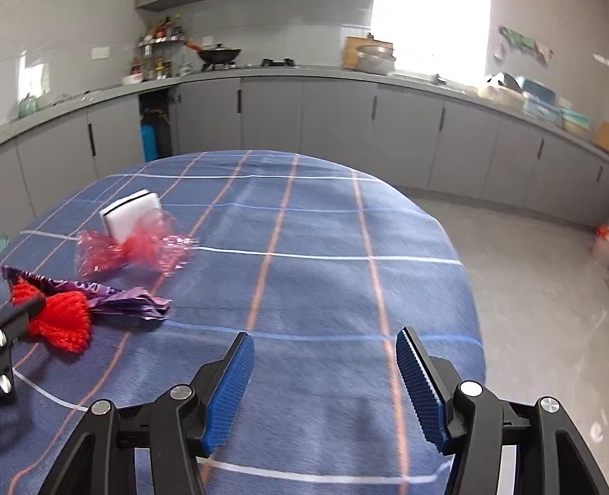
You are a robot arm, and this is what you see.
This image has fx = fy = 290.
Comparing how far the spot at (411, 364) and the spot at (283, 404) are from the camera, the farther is the spot at (283, 404).
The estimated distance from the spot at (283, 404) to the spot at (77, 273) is 24.2cm.
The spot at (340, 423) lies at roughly 12.4cm from the camera.
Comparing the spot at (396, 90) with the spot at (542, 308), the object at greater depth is the spot at (396, 90).
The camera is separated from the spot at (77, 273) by 22.3cm.
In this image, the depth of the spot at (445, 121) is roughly 152.3cm.
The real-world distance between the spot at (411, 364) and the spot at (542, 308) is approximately 143.9cm.
